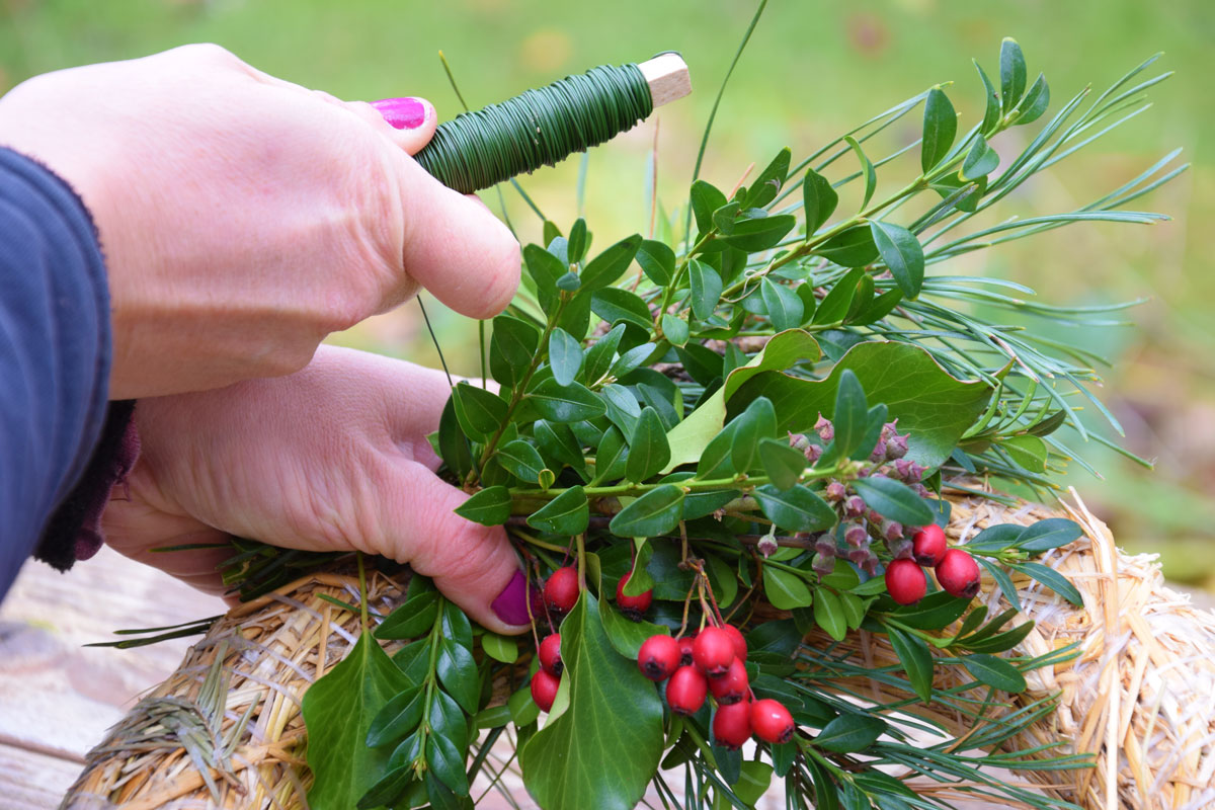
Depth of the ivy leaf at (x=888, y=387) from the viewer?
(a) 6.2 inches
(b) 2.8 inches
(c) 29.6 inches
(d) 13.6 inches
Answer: (d) 13.6 inches
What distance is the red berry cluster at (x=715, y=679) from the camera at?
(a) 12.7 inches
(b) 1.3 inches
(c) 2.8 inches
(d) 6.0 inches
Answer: (a) 12.7 inches
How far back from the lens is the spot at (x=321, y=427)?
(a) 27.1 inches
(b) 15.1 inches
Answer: (b) 15.1 inches
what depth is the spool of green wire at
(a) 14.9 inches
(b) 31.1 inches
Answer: (a) 14.9 inches
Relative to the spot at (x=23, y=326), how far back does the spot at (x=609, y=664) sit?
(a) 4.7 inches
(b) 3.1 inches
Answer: (b) 3.1 inches
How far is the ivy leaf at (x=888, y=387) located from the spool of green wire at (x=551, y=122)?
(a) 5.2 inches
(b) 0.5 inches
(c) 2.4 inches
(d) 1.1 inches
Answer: (a) 5.2 inches
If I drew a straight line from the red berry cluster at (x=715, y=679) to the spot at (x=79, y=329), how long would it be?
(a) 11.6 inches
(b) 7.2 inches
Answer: (b) 7.2 inches
